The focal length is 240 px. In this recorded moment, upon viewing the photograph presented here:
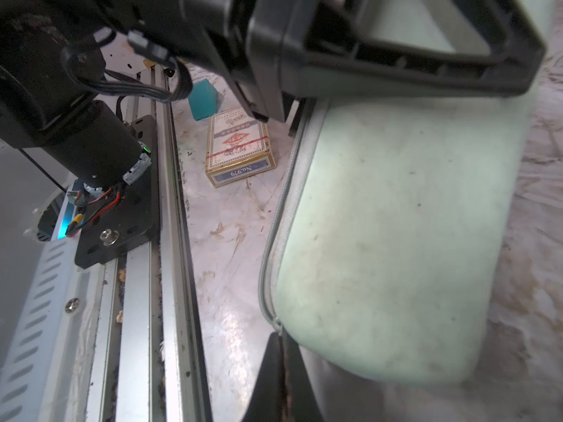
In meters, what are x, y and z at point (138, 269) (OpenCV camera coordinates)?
(-0.112, 0.042, 0.186)

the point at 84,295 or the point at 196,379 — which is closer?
the point at 196,379

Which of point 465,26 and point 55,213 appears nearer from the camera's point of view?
point 465,26

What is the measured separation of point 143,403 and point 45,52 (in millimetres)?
215

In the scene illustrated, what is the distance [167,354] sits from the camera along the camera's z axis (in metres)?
0.144

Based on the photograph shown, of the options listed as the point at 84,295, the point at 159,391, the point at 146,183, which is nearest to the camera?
the point at 159,391

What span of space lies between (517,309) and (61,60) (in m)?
0.306

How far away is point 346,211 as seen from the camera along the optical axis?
0.089m

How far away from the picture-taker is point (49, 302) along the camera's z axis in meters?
0.186

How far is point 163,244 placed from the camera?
0.194 meters

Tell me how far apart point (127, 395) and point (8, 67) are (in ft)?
0.636

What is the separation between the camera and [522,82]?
0.241 feet

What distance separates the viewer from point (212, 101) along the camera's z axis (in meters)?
0.293

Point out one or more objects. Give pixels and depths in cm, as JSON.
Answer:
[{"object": "teal block", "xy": [203, 100], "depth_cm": 29.0}, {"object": "card box", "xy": [238, 149], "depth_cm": 20.9}]

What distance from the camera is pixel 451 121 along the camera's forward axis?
84 mm

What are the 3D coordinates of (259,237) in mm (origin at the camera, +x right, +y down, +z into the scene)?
(-16, 18, 173)

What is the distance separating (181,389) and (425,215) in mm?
148

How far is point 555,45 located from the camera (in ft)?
0.682
